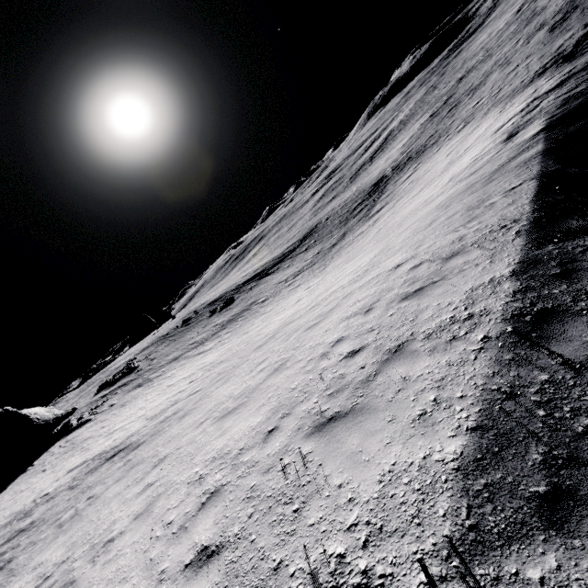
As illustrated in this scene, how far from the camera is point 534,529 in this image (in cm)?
240

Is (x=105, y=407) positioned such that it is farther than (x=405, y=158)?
No

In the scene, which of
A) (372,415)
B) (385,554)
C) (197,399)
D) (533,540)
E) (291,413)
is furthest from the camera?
(197,399)

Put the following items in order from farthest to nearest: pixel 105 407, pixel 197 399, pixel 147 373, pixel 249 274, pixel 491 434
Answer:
pixel 249 274
pixel 147 373
pixel 105 407
pixel 197 399
pixel 491 434

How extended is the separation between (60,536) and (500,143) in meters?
26.0

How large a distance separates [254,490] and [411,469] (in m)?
2.42

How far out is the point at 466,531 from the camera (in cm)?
253

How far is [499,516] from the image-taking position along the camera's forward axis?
2541mm

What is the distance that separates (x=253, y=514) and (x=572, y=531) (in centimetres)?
343

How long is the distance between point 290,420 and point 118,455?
1058 cm

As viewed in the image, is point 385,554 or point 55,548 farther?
point 55,548

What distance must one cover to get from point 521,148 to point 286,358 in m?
15.0

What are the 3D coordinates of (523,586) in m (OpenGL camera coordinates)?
(1.66, -2.12, -2.13)

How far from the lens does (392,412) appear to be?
13.7 ft

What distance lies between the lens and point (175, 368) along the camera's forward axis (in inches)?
1013

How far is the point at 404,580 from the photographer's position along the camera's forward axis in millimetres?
2416

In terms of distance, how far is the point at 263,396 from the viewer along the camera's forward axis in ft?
24.3

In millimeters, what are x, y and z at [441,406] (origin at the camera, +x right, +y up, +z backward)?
(1895, -1446, -3777)

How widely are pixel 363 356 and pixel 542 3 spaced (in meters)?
66.9

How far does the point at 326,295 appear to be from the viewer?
573 inches

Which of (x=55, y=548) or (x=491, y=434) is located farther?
(x=55, y=548)

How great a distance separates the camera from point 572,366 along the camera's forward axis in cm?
355

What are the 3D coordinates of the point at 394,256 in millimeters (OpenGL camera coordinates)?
(4015, 1485, -11734)
